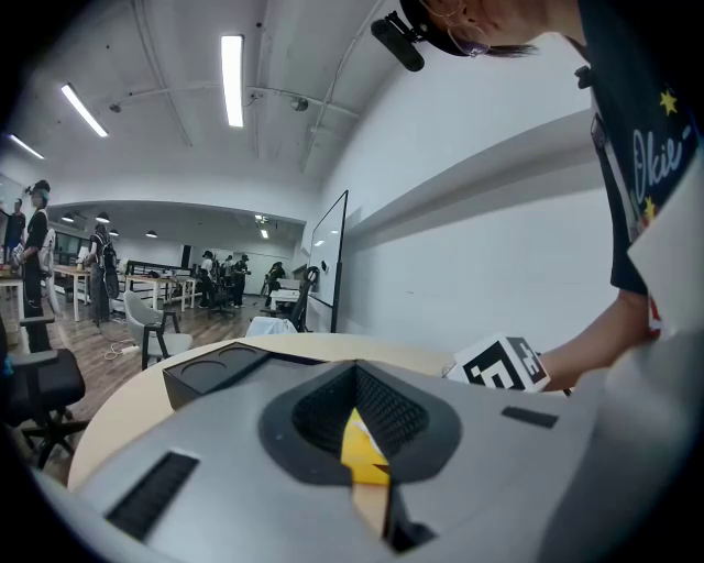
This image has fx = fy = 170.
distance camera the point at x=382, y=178 Roughly 3.3 ft
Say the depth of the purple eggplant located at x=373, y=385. Not found
